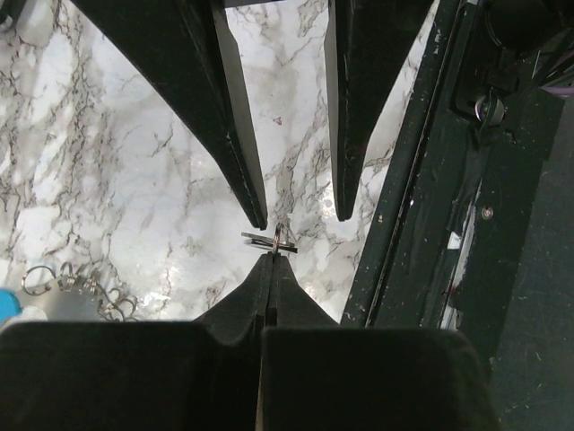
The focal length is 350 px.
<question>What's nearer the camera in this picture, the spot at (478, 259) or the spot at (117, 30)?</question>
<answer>The spot at (117, 30) is closer.</answer>
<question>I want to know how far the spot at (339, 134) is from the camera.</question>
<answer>Maybe 10.0 centimeters.</answer>
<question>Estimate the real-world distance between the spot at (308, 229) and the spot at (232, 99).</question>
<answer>My estimate is 21.8 centimeters.</answer>
